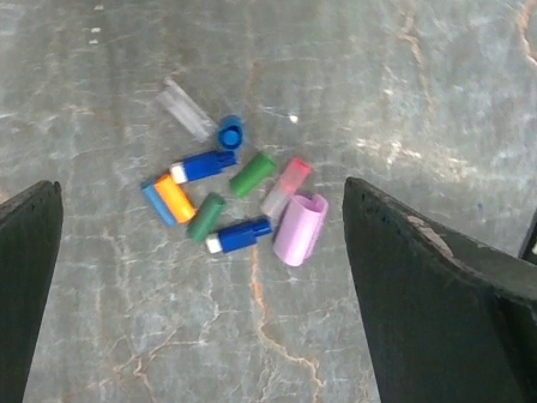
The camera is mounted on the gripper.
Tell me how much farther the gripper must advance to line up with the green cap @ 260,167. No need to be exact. Approximately 10 centimeters.
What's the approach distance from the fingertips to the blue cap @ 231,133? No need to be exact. 11 centimeters more.
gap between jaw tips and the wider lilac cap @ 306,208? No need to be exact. Around 17 centimeters to the wider lilac cap @ 306,208.
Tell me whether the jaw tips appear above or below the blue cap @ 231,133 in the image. The jaw tips appear below the blue cap @ 231,133 in the image.
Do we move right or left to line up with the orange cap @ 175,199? From what I can see, left.
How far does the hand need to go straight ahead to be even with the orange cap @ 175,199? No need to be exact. It's 9 centimeters.
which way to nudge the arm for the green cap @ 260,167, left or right Right, as far as I can tell.
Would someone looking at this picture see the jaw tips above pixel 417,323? Yes.
